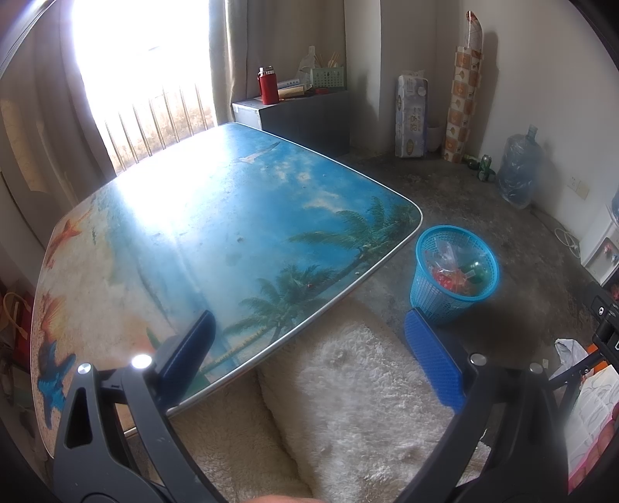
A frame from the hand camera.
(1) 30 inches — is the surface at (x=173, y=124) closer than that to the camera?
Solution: No.
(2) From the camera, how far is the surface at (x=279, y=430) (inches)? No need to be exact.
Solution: Around 7 inches.
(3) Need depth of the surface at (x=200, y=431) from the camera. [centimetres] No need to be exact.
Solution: Around 13 centimetres.
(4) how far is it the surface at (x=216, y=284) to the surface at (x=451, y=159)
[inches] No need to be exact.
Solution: Around 64 inches.
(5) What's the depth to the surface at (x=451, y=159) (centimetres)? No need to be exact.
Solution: Around 131 centimetres.
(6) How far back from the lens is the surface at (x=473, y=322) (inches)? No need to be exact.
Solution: Around 24 inches.
